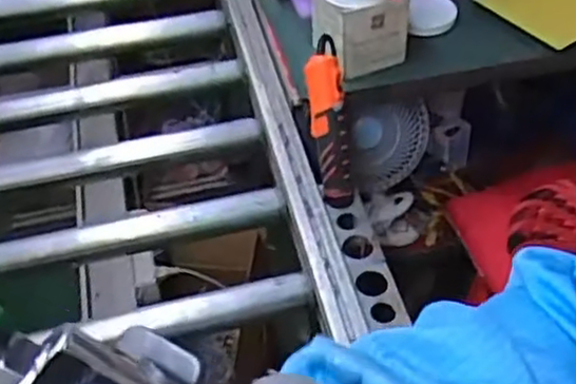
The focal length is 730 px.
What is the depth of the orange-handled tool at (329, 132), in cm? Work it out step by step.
Opposite edges: (322, 34), (342, 207)
Real size across the view ≈ 22.7 cm
Size in pixels = √((342 − 322)² + (207 − 34)²) = 174 px
Distance from the camera = focal length × real size / size in pixels = 730 × 22.7 / 174 = 95.2 cm
